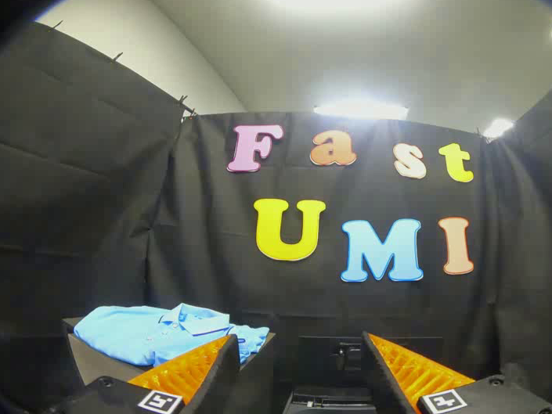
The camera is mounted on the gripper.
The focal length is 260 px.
[request] Estimate the real-world distance between the surface at (x=232, y=203) and the surface at (x=335, y=257). Measure in cm. Leave out the unit.
[reply] 54.3
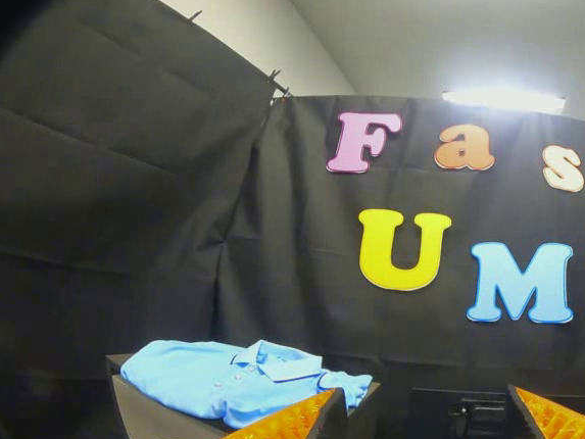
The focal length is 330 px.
[request] Estimate the real-world distance between the surface at (x=290, y=92) and the surface at (x=378, y=333). Measure in cm. Leave out the unit.
[reply] 139.0
